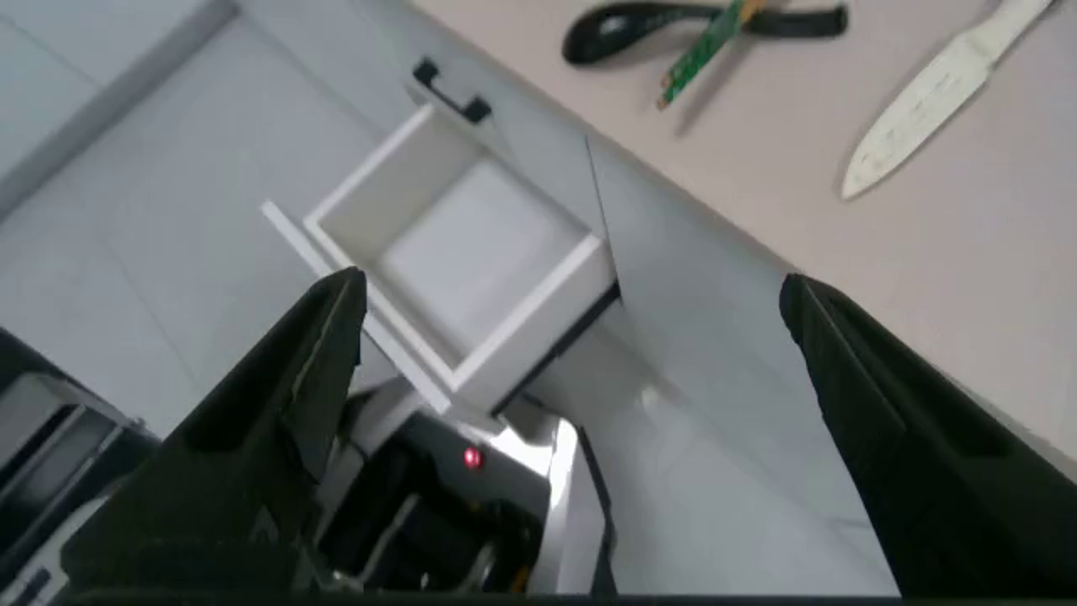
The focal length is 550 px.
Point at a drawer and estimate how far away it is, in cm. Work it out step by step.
Position in the image: (488, 268)
Endpoints: (368, 159), (545, 352)
Span in pixels = √((545 − 368)² + (352 − 159)²) = 262 px
True span ≈ 34.0 cm
Depth = focal length × true span / span in pixels = 550 × 34.0 / 262 = 71.4 cm
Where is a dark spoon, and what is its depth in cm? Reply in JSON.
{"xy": [611, 27], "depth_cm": 34.9}
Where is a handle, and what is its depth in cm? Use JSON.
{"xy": [477, 110], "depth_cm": 53.1}
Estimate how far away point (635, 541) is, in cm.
97.6
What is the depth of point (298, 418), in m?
0.09
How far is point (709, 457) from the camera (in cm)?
98.5
